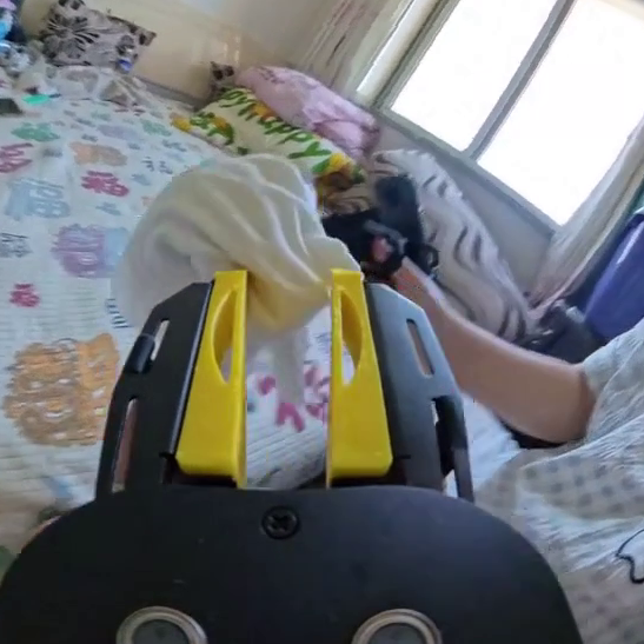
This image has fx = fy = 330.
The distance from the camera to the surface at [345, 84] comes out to 6 feet.
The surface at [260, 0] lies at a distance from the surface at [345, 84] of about 3 feet.
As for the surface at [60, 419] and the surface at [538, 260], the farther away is the surface at [538, 260].
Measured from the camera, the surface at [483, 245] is 4 feet away.
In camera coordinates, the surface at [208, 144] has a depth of 4 feet.
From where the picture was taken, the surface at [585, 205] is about 4 feet away.
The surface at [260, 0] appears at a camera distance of 5 feet.
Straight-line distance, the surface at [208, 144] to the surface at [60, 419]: 5 feet.
